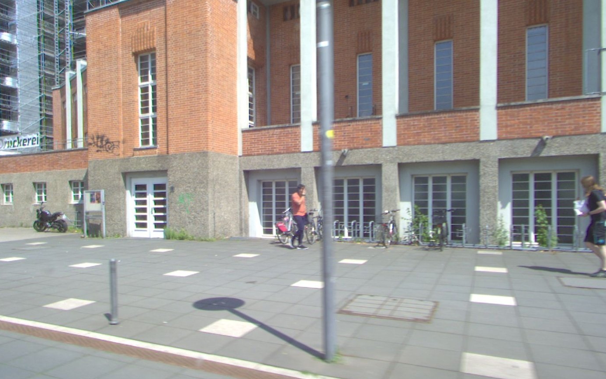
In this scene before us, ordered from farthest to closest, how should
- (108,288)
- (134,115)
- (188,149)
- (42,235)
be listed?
1. (42,235)
2. (134,115)
3. (188,149)
4. (108,288)

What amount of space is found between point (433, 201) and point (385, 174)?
1.87 metres

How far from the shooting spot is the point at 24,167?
23264 millimetres

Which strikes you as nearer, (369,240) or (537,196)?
(537,196)

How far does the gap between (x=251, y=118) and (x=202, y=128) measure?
434cm

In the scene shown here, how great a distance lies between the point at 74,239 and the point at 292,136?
9.33 metres

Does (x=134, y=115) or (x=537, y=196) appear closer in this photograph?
(x=537, y=196)

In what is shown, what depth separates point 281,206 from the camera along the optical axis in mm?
20709

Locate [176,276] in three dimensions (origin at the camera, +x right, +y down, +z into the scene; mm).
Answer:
(-2627, 1739, 8667)

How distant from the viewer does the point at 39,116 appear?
4617cm

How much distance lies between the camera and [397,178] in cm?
1467

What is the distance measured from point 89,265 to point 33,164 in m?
16.6

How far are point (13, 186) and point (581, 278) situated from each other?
88.4 feet

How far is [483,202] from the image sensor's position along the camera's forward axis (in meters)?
13.7

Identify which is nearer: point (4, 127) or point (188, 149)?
point (188, 149)

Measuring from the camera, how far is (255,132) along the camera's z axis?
16663 millimetres

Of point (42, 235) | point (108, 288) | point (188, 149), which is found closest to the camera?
point (108, 288)

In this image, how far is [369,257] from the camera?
36.9 feet

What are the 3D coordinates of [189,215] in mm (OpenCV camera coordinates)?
(-4141, 916, 15257)

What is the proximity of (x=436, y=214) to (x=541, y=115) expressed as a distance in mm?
4140

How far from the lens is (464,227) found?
14.7 meters

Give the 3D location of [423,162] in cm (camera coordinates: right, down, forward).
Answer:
(386, -82, 1434)

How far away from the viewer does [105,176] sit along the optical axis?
1689 centimetres
